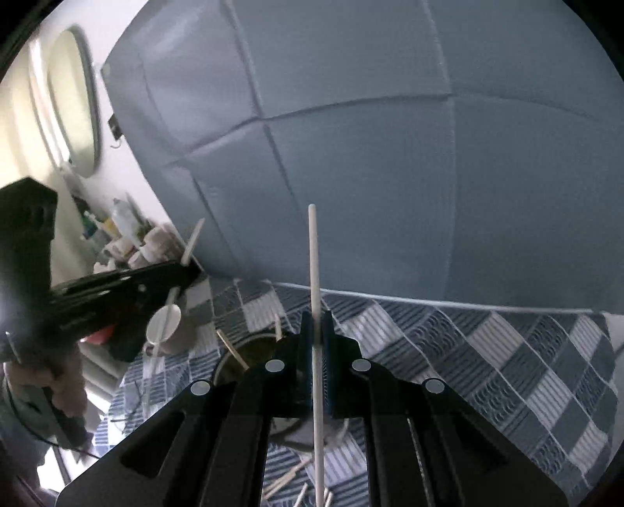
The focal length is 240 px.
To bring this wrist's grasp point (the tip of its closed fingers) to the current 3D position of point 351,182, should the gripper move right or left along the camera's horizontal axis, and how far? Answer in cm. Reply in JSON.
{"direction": "right", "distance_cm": 4.7}

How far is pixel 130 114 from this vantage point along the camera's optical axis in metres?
0.32

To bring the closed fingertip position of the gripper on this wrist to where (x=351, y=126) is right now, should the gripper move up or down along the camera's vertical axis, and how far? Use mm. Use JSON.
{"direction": "up", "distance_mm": 176}

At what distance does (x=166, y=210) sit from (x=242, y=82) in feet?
1.30

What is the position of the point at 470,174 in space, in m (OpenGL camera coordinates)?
(0.168, 0.090, -0.199)

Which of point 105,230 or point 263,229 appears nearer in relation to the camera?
point 263,229

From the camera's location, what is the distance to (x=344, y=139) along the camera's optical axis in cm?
23.6

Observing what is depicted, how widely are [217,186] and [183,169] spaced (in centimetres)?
8.7

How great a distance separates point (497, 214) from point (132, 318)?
2.384 feet

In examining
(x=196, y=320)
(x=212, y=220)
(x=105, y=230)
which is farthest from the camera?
(x=105, y=230)

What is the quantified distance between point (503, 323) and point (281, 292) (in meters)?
0.42

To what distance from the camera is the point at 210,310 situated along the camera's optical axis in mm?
506

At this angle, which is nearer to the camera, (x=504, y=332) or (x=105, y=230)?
(x=504, y=332)

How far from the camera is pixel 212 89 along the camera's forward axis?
240 mm

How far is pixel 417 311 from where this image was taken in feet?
1.20

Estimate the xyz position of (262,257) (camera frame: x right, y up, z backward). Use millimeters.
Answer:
(-94, 3, -463)

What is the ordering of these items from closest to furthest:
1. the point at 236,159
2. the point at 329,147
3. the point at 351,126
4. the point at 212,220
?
the point at 351,126 → the point at 329,147 → the point at 236,159 → the point at 212,220

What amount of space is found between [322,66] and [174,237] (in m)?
0.55

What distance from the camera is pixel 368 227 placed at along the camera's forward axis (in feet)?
1.02

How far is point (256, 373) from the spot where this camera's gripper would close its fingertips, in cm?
5.6

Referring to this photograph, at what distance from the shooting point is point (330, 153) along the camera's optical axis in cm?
25.4

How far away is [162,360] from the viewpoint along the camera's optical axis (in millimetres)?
424

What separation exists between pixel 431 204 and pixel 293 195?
0.595 ft

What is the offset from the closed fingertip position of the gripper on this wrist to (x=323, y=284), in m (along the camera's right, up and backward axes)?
(0.024, -0.010, -0.318)

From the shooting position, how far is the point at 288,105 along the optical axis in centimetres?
22.9

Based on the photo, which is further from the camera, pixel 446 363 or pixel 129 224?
pixel 129 224

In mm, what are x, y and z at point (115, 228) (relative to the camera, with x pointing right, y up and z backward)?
(-670, 106, -619)
